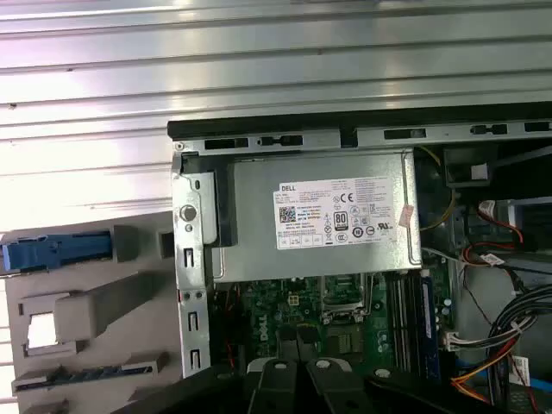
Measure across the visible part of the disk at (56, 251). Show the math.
Real size ~ 2.4 cm
Endpoints: (54, 235), (59, 266)
Size in pixels = sqrt((59 - 54)**2 + (266 - 235)**2) = 31 px
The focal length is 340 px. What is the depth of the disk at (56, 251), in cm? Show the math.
Distance from the camera = focal length * real size / size in pixels = 340 * 2.4 / 31 = 26.3 cm
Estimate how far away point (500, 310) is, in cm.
38.1
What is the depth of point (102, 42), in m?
0.385
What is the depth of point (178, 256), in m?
0.205
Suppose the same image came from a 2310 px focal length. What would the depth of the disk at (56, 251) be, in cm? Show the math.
Distance from the camera = focal length * real size / size in pixels = 2310 * 2.4 / 31 = 178.8 cm
